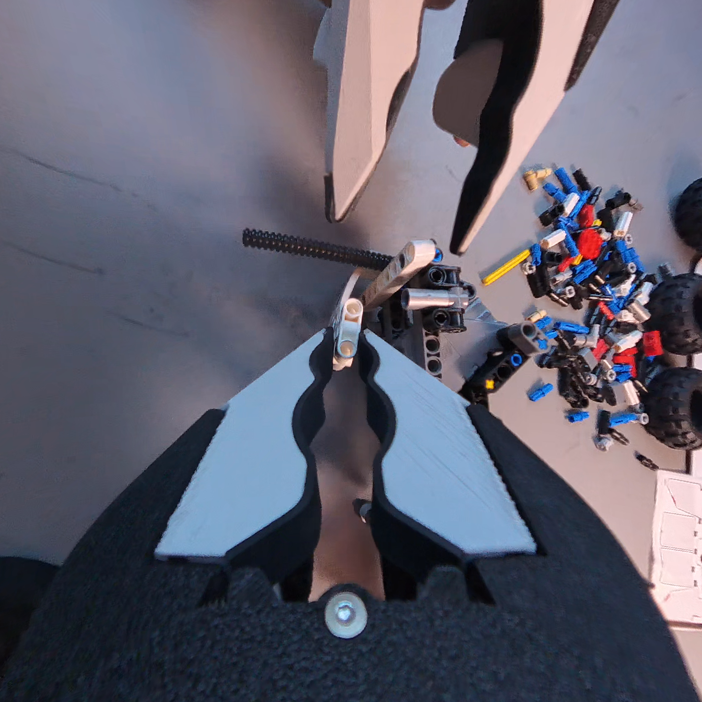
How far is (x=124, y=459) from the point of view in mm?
156

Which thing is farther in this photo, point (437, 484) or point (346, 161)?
point (346, 161)

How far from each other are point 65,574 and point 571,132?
13.26 inches

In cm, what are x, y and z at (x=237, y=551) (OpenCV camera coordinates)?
(-1.9, 3.4, 6.2)

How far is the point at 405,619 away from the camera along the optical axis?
4.9 cm

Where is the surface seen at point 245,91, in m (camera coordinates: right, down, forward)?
(-0.051, -0.125, 0.190)

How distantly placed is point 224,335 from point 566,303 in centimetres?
20.8

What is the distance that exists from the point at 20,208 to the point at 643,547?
1.300 ft

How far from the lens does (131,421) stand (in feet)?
0.519

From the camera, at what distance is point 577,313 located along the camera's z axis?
0.828 feet

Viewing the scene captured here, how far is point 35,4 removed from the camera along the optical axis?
0.535 feet

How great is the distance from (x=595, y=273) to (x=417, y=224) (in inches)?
5.15

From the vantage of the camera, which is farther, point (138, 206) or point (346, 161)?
point (138, 206)

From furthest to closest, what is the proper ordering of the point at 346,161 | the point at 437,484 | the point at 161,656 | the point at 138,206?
the point at 138,206, the point at 346,161, the point at 437,484, the point at 161,656

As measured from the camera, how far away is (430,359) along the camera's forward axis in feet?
0.468

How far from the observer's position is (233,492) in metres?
0.072

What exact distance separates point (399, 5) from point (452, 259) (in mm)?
130

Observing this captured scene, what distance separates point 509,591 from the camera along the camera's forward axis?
5.6 cm

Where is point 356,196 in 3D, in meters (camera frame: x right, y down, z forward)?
(0.002, -0.052, 0.131)

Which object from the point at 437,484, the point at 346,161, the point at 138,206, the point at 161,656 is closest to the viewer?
the point at 161,656

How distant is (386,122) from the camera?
0.119 meters

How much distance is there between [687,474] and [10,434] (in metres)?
0.405
